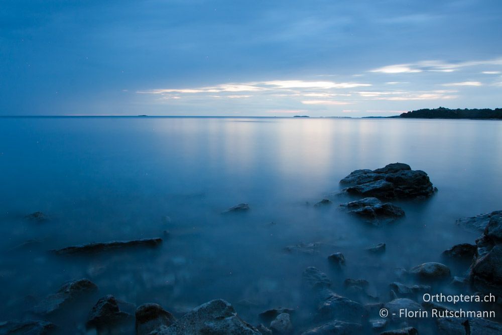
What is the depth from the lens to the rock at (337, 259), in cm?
657.4
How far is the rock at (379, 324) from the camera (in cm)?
460.9
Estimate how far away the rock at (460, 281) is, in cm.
568.0
